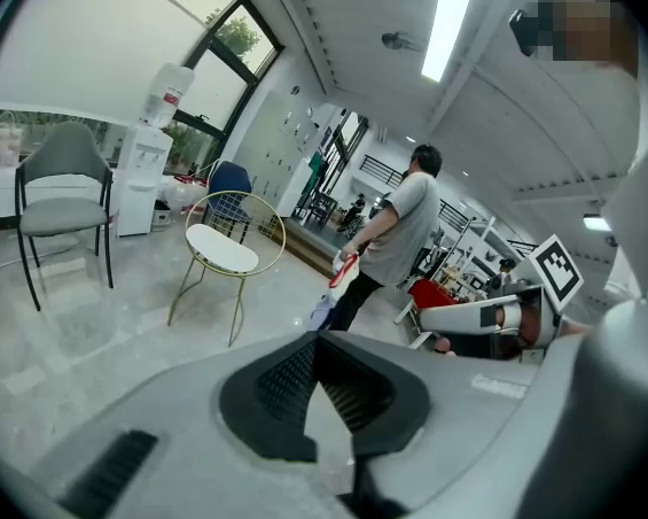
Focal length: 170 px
Q: the depth at the cushion located at x=223, y=250, in metres?
A: Roughly 0.81 meters
Q: Checking: how far is the point at x=273, y=190 from my camera right now, in metres?
A: Roughly 2.36 meters
Q: Depth to the point at x=210, y=169, please. I need it in metres.
A: Roughly 1.89 meters
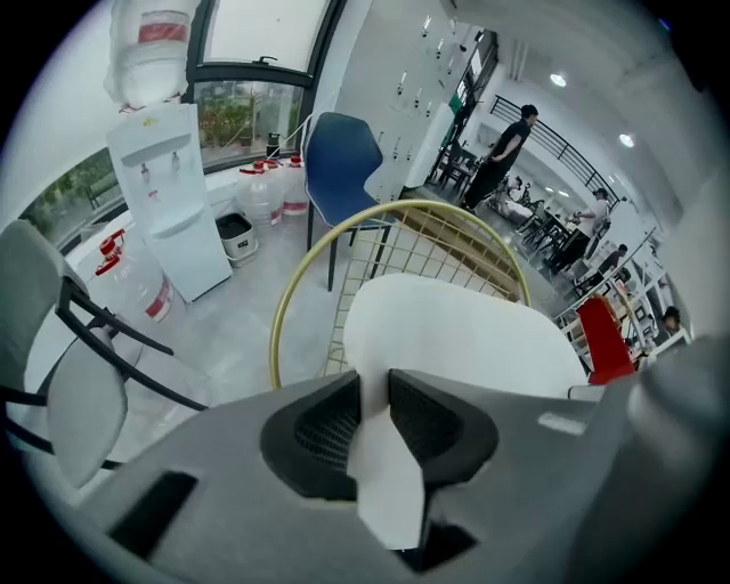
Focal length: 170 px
Q: the depth at the point at x=268, y=382, in metres?
A: Roughly 0.62 meters
Q: Checking: how far is the point at x=432, y=230 from my camera right now, in metres?
A: Roughly 1.72 meters
Q: Depth to the point at x=299, y=380, please. I need it in metres.
A: Roughly 0.67 meters
